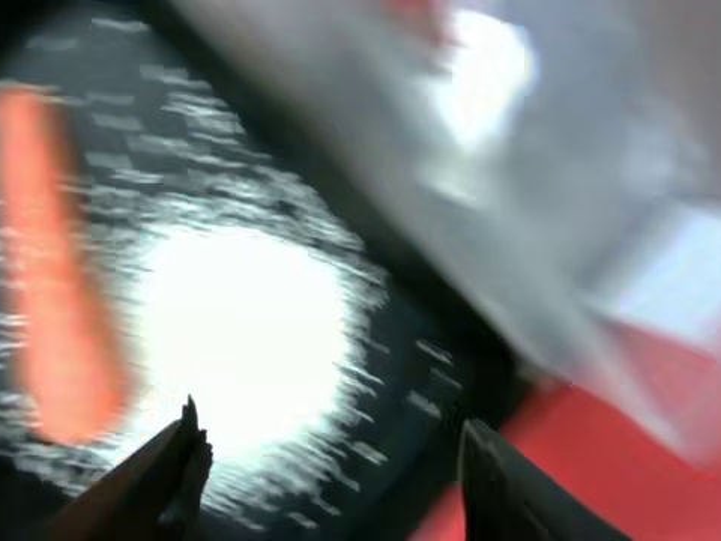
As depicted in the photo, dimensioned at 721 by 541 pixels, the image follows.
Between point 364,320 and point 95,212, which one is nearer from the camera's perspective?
point 95,212

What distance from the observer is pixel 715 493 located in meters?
0.350

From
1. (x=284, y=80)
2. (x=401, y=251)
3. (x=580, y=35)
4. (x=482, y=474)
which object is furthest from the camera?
(x=580, y=35)

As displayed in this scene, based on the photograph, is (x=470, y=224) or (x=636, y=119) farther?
(x=636, y=119)

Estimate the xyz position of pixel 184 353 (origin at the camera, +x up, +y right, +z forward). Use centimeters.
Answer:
(-3.6, -7.5, 20.3)

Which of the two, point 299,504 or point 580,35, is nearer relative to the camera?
point 299,504

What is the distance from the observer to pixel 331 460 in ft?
0.774

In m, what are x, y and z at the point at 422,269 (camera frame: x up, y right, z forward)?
(0.000, 0.029, 0.236)

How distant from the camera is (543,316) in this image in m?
0.272

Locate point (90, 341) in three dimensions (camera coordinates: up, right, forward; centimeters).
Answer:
(-2.5, -9.3, 16.1)

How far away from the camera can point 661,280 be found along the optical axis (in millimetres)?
248

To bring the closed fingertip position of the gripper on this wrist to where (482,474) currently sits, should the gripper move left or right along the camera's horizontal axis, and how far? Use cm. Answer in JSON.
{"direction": "right", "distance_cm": 2.7}

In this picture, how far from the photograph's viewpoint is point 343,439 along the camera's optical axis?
0.777ft

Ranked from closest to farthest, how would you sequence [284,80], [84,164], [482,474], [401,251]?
[482,474] → [84,164] → [284,80] → [401,251]

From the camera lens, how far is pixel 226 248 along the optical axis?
205mm

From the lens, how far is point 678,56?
0.958 ft

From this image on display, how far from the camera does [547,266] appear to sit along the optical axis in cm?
27.0

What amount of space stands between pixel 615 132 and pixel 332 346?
0.645 ft

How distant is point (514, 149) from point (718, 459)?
271 millimetres

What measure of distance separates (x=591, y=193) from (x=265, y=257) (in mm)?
184

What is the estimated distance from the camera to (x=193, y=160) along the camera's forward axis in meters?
0.197

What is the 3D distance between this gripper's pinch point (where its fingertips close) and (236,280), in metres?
0.126

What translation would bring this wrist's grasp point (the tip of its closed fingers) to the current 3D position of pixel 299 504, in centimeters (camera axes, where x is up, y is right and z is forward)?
(-7.9, -2.3, 13.8)

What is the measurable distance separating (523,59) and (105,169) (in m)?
0.205

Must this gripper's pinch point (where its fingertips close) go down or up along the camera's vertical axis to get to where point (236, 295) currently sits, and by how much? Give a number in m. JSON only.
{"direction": "up", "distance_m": 0.023}

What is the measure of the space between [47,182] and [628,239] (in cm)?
29.1

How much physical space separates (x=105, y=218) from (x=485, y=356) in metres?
0.191
